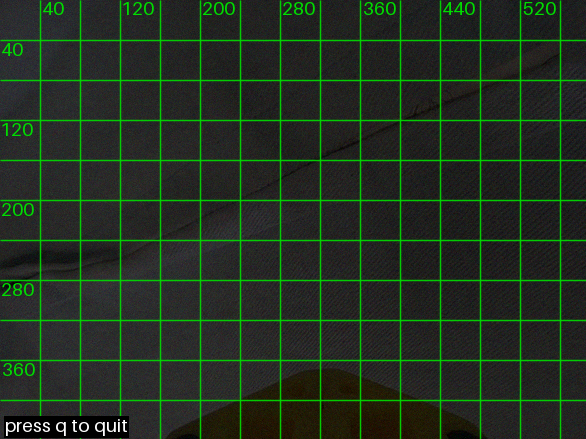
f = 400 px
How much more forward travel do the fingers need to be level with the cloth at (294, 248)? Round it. Approx. 7 cm
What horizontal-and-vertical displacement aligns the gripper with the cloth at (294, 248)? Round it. 1 cm left, then 0 cm up
